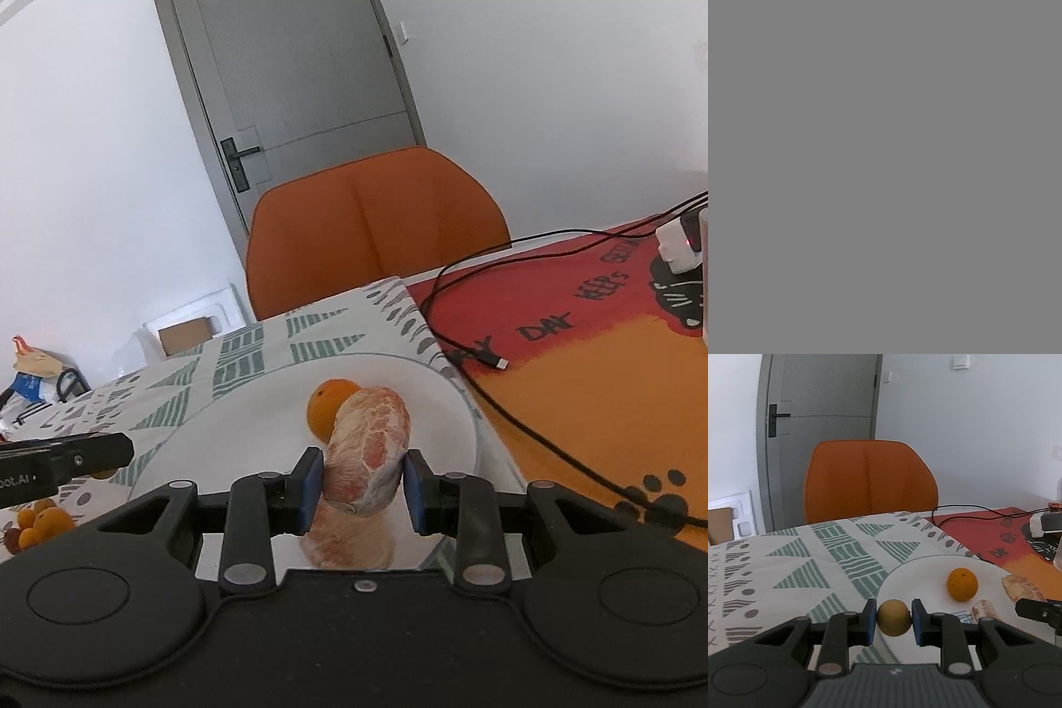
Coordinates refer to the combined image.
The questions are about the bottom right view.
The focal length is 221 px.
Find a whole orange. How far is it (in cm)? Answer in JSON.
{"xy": [962, 584], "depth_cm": 26.0}
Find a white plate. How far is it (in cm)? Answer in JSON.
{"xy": [921, 567], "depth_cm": 28.4}
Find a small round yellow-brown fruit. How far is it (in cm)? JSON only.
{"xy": [893, 618], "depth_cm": 12.7}
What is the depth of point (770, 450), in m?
1.20
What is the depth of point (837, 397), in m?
1.25
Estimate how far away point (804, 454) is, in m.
1.35
